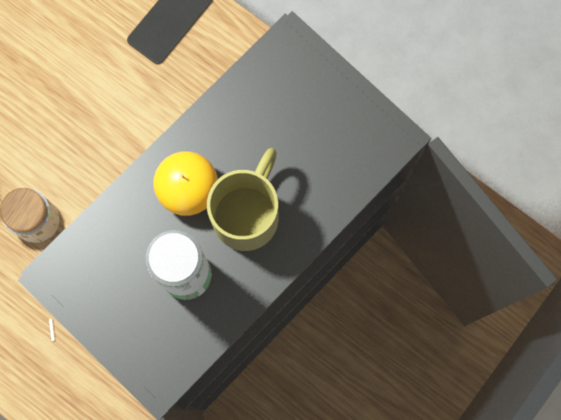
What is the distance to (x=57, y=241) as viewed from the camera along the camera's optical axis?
3.715 feet

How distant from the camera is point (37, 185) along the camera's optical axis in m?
1.693

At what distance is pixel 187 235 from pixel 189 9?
2.690ft

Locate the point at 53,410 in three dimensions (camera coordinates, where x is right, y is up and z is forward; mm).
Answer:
(-346, -306, 1629)

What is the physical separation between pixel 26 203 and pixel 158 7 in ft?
1.301

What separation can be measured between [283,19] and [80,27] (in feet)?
2.165

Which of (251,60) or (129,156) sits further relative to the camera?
(129,156)

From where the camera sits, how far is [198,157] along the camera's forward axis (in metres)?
1.098

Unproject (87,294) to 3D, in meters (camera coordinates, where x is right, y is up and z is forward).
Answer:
(-0.203, -0.089, 1.122)

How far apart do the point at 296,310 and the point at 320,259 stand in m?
0.351

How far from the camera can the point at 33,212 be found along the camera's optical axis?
1584mm

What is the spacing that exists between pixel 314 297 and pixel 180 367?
574 mm

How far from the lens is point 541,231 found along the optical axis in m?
1.676

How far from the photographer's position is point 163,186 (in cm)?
108.7

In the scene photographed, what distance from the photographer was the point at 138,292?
1.122m

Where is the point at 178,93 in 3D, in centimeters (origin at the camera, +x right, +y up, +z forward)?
(-16.5, 18.8, 172.0)

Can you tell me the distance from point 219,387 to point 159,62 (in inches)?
20.86

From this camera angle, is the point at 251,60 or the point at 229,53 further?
the point at 229,53

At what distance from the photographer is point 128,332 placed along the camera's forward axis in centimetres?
111.4

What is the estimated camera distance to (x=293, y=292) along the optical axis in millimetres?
1296
